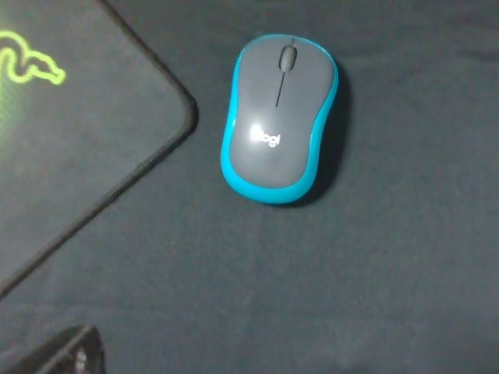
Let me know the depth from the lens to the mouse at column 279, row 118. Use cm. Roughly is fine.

Somewhere near 31 cm.

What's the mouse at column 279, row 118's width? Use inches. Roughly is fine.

Looks like 2 in.

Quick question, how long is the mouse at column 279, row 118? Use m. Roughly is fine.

Estimated 0.10 m.

